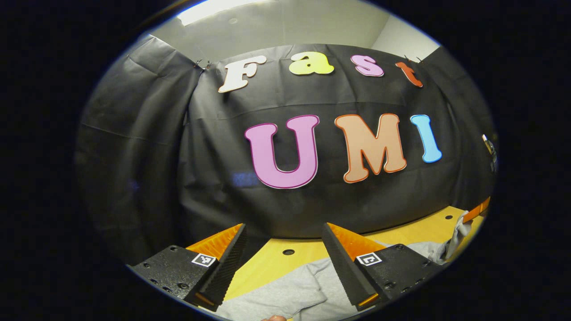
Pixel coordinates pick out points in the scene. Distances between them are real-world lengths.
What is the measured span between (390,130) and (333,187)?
39.0 centimetres

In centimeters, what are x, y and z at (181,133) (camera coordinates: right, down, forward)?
(-53.3, -17.0, 57.7)

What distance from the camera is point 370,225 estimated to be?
0.505 m

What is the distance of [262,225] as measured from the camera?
0.613 metres

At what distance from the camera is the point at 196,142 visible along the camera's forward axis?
0.593 metres

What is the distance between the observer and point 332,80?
55.8 cm

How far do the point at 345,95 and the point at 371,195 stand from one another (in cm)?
52.1

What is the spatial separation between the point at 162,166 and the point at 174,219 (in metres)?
0.285

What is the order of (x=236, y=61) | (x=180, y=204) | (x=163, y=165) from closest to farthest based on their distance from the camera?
(x=163, y=165) → (x=180, y=204) → (x=236, y=61)

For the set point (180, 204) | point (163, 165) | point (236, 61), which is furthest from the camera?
point (236, 61)

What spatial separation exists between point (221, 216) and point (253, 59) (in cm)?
100.8

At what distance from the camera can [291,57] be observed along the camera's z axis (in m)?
0.604

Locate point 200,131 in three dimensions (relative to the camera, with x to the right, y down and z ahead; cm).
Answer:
(-41.8, -17.3, 60.0)

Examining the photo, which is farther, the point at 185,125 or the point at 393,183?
the point at 185,125

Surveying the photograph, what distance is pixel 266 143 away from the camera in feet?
1.928

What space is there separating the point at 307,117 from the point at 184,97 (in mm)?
670

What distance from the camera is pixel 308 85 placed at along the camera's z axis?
576mm

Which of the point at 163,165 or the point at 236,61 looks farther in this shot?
the point at 236,61

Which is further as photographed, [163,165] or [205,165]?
[205,165]

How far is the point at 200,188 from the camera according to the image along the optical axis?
57.8cm

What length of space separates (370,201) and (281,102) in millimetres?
627

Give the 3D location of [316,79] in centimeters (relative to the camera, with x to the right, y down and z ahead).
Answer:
(15.3, -45.4, 57.1)

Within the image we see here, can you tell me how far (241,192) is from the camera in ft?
1.971
